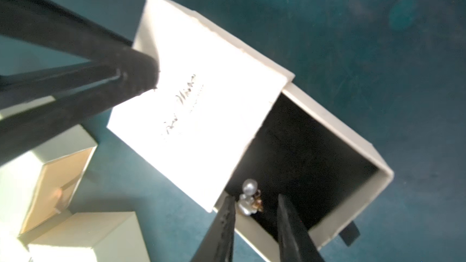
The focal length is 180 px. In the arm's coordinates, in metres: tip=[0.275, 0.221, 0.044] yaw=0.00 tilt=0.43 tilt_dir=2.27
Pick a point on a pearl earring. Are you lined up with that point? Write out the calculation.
Pearl earring: at (248, 196)
Spot straight below the gripper: (255, 193)
Gap right in the image ≈ -0.004 m
Gap up in the image ≈ -0.002 m
Image right, in the arm's axes = (cos(yaw), sin(yaw)) = (cos(0.00), sin(0.00)) = (1.000, 0.000)
Image up, in the arm's axes = (-sin(yaw), cos(yaw)) = (0.000, 1.000)
Move = gap right * image right + gap up * image up = -0.004 * (1.000, 0.000) + (-0.002) * (0.000, 1.000) = (-0.004, -0.002) m
New position = tip + move = (0.275, 0.221) + (-0.004, -0.002) = (0.271, 0.219) m
Length of the move = sqrt((-0.004)^2 + (-0.002)^2) = 0.004 m
Lined up (within 0.02 m)? 0.004 < 0.02, so yes
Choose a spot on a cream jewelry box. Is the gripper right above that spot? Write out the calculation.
Cream jewelry box: at (200, 102)
Spot straight below the gripper: (255, 193)
Gap right in the image ≈ -0.025 m
Gap up in the image ≈ 0.052 m
Image right, in the arm's axes = (cos(yaw), sin(yaw)) = (cos(0.00), sin(0.00)) = (1.000, 0.000)
Image up, in the arm's axes = (-sin(yaw), cos(yaw)) = (0.000, 1.000)
Move = gap right * image right + gap up * image up = -0.025 * (1.000, 0.000) + 0.052 * (0.000, 1.000) = (-0.025, 0.052) m
New position = tip + move = (0.275, 0.221) + (-0.025, 0.052) = (0.250, 0.273) m
Length of the move = sqrt((-0.025)^2 + 0.052^2) = 0.058 m
Lined up (within 0.02 m)? 0.058 >= 0.02, so no
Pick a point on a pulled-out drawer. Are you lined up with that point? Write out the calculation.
Pulled-out drawer: at (380, 169)
Spot straight below the gripper: (255, 193)
Gap right in the image ≈ 0.057 m
Gap up in the image ≈ 0.028 m
Image right, in the arm's axes = (cos(yaw), sin(yaw)) = (cos(0.00), sin(0.00)) = (1.000, 0.000)
Image up, in the arm's axes = (-sin(yaw), cos(yaw)) = (0.000, 1.000)
Move = gap right * image right + gap up * image up = 0.057 * (1.000, 0.000) + 0.028 * (0.000, 1.000) = (0.057, 0.028) m
New position = tip + move = (0.275, 0.221) + (0.057, 0.028) = (0.332, 0.249) m
Length of the move = sqrt(0.057^2 + 0.028^2) = 0.064 m
Lined up (within 0.02 m)? 0.064 >= 0.02, so no
